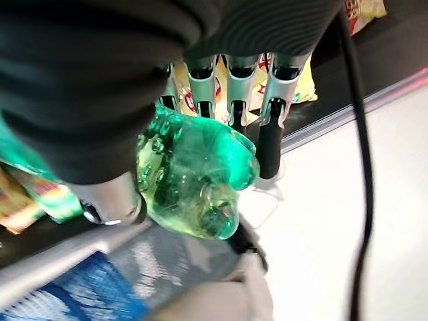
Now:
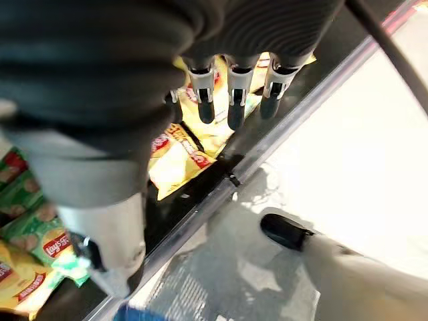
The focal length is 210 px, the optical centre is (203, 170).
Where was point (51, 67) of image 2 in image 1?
on the gripper
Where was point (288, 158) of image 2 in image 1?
[262, 197]
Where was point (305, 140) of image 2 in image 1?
[283, 187]
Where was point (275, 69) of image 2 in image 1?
on the gripper
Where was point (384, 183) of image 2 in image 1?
[337, 250]
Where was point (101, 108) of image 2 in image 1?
on the gripper
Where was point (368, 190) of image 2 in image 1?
[319, 251]
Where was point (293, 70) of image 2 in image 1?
on the gripper
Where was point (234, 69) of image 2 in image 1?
on the gripper
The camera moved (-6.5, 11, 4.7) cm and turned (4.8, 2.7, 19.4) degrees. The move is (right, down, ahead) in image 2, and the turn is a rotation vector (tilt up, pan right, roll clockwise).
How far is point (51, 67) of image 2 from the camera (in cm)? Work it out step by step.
In image 1: it moves with the camera, so can't triangulate
Depth ≈ 4.3 cm
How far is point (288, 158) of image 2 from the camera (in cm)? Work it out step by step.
In image 1: (262, 197)
Lens distortion: small
Without the rotation = (262, 197) rotated by (-4.8, -2.7, -19.4) degrees = (261, 195)
Parallax in y = 195 − 158 = 37 px
Pixels from centre = 195 − 170 = 25 px
Depth = (focal length × move down − pixels from centre × move ahead) ÷ parallax = (210 × 11 − 25 × 4.7) ÷ 37 = (2310 − 117.5) ÷ 37 = 2192.5 ÷ 37 = 59.3 cm
